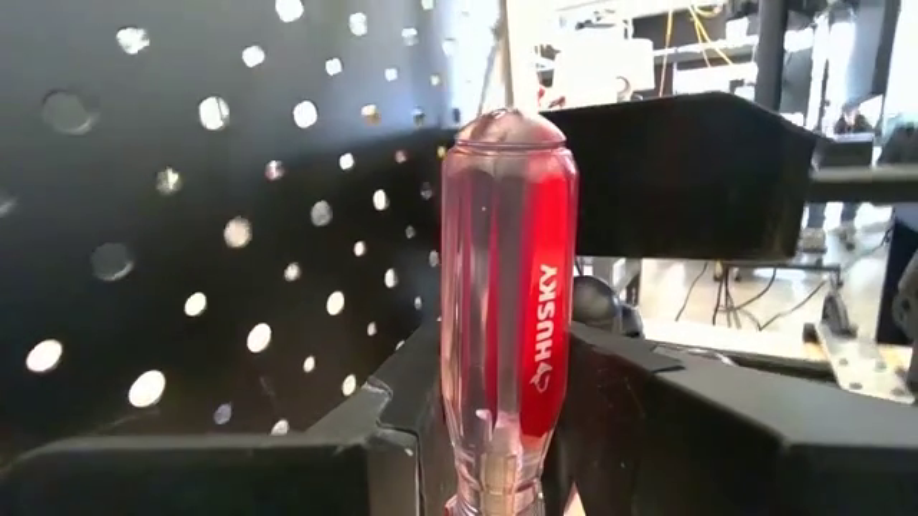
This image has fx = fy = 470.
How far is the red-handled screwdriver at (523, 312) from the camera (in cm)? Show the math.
Actual size ≈ 2.2 cm
Edges: (441, 312), (570, 313)
Apparent size = √((570 - 441)² + (313 - 312)²) = 129 px
Distance from the camera = focal length · actual size / apparent size = 470 · 2.2 / 129 = 8.0 cm
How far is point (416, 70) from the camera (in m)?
0.150
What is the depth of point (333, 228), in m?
0.120
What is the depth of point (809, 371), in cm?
48.4
